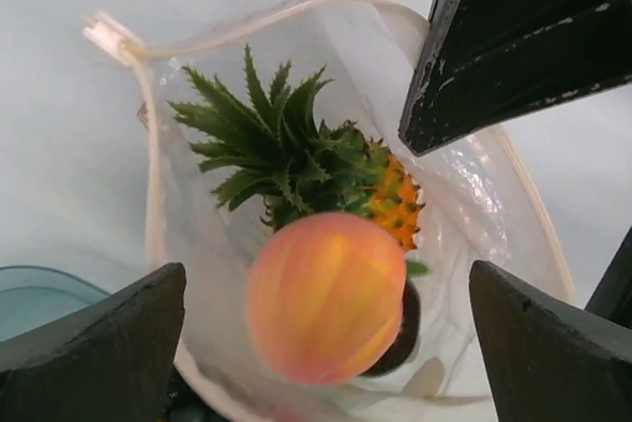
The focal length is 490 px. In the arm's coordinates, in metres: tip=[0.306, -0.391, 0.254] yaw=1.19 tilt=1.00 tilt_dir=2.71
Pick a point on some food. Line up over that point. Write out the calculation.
Food: pixel (324, 281)
Where the gripper would land: (321, 264)
Error right in the image: about 0.001 m
Error up in the image: about -0.006 m
Image right, in the arm's axes = (cos(yaw), sin(yaw)) = (cos(1.19), sin(1.19)) = (0.372, 0.928)
Image up, in the arm's axes = (-sin(yaw), cos(yaw)) = (-0.928, 0.372)
Move = error right * image right + error up * image up = 0.001 * (0.372, 0.928) + (-0.006) * (-0.928, 0.372) = (0.006, -0.001) m
Goal = tip + move = (0.306, -0.391) + (0.006, -0.001) = (0.312, -0.392) m
Distance to move = sqrt(0.006^2 + (-0.001)^2) = 0.006 m
Lined up before moving (within 0.02 m)? 0.006 < 0.02, so yes
